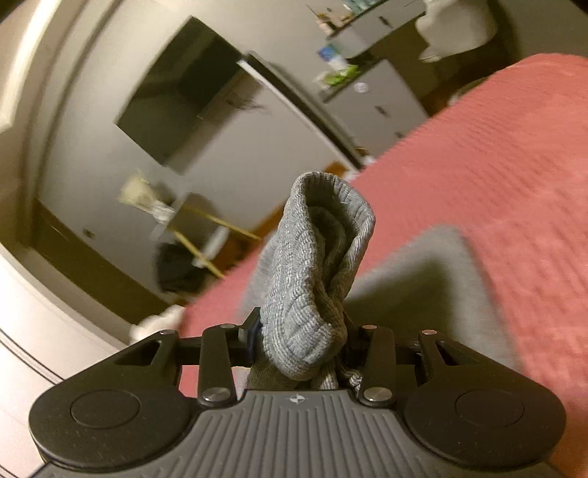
(1) If I'm looking through this camera, how far away is the spot at <287, 62>?
Solution: 135 centimetres
(2) What's the length of the vector from the spot at <236, 231> to the spot at <139, 289>?
Solution: 144 centimetres
(3) Between the spot at <236, 231> and the spot at <369, 282>, what's closest to the camera?
Solution: the spot at <369, 282>
(4) How far does the camera sit from the spot at <505, 239>?
Solution: 23 centimetres
